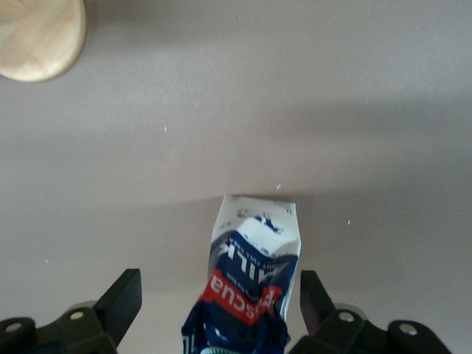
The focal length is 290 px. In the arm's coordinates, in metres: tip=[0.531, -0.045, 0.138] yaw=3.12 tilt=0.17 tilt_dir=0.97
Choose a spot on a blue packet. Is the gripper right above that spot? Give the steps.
Blue packet: pixel (238, 315)
Spot straight below the gripper: (220, 288)
Error right in the image ≈ 0.013 m
Error up in the image ≈ 0.002 m
Image right, in the arm's axes = (cos(yaw), sin(yaw)) = (cos(3.12), sin(3.12)) = (-1.000, 0.022)
Image up, in the arm's axes = (-sin(yaw), cos(yaw)) = (-0.022, -1.000)
Move = error right × image right + error up × image up = 0.013 × (-1.000, 0.022) + 0.002 × (-0.022, -1.000) = (-0.013, -0.002) m
Goal = tip + move = (0.531, -0.045) + (-0.013, -0.002) = (0.518, -0.047) m
Distance to move = √((-0.013)² + (-0.002)²) = 0.013 m
Lined up (within 0.02 m)? 0.013 < 0.02, so yes
